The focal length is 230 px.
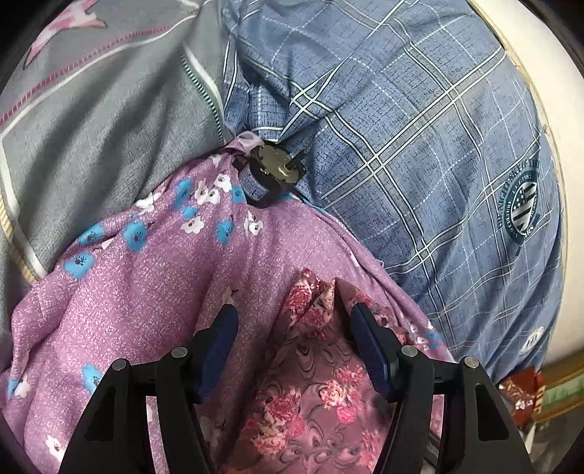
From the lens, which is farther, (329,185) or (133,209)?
(329,185)

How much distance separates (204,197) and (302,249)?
11.9 cm

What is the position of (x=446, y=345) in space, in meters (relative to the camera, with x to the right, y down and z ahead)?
(0.331, 0.210, 0.372)

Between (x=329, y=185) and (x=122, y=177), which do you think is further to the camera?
(x=329, y=185)

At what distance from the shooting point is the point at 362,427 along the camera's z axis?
0.159 m

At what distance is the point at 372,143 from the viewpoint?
242mm

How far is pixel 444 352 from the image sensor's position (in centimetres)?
34.8

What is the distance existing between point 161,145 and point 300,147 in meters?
0.165

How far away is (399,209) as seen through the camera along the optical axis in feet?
0.897

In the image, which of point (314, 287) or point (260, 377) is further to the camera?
point (314, 287)

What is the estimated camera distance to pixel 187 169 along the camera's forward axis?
0.185 meters

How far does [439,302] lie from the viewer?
324mm

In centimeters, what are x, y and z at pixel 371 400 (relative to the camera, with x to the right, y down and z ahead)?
(7.9, 15.4, 18.1)

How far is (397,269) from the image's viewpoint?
31.4cm

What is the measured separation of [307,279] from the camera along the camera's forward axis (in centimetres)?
20.8

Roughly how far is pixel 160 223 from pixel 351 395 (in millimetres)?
222

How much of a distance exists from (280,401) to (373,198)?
251 mm

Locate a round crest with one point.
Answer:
(523, 208)

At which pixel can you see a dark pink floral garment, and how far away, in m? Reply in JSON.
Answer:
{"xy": [310, 394], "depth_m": 0.155}
